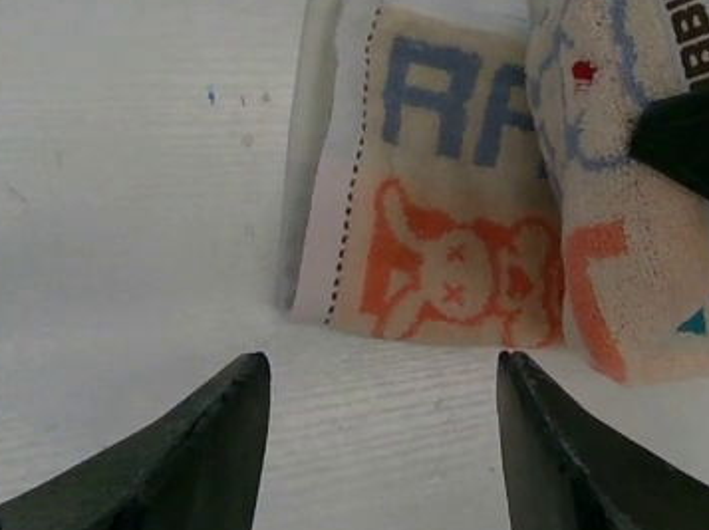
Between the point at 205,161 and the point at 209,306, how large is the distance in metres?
0.049

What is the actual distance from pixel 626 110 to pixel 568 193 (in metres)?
0.028

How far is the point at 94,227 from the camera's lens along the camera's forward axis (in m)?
0.259

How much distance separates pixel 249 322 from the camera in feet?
0.901

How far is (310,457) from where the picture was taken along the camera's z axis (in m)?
0.285

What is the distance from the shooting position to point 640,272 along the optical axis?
196 millimetres

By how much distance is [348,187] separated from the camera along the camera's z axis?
0.277 metres

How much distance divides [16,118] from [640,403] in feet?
0.850

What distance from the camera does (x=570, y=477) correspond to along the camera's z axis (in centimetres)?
8.6

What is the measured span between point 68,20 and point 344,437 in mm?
170

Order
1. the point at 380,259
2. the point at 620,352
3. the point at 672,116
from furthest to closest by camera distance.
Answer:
the point at 380,259 > the point at 620,352 > the point at 672,116

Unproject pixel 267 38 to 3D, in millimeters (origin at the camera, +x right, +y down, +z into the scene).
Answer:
(-30, -78, 268)

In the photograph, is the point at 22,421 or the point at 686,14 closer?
the point at 686,14

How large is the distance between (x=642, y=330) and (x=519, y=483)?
0.100 m

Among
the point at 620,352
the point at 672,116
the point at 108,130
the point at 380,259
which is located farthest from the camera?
the point at 380,259

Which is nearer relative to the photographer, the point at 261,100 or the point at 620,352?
the point at 620,352

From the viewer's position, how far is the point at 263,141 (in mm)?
270

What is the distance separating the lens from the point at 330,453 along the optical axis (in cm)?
28.7

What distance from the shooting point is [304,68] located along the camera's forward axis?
0.891 ft

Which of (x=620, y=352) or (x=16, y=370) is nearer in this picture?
(x=620, y=352)

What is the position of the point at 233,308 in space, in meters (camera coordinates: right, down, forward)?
(-0.041, 0.015, 0.273)

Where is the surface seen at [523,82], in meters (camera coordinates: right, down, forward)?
(0.064, -0.069, 0.287)

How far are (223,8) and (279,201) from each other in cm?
6.8
